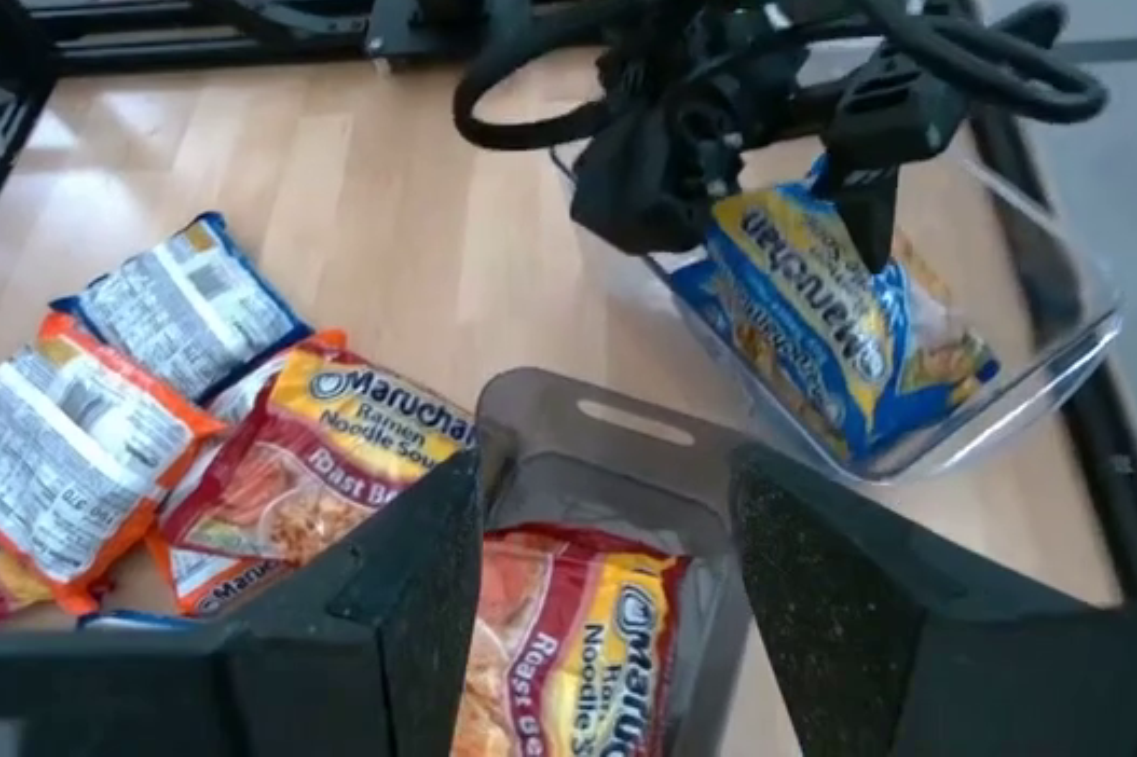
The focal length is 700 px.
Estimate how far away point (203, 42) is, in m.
0.564
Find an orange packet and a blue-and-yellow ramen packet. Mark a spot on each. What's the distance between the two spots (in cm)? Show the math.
Orange packet: at (63, 447), depth ≈ 35.3 cm
Blue-and-yellow ramen packet: at (864, 350), depth ≈ 33.0 cm
Gap in the image plane ≈ 39.7 cm
Depth gap = 35.3 - 33.0 = 2.3 cm
Total distance = √(gap in the image plane² + depth gap²) = √(39.7² + 2.3²) = 39.8 cm
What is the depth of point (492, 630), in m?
0.285
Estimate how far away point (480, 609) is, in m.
0.290
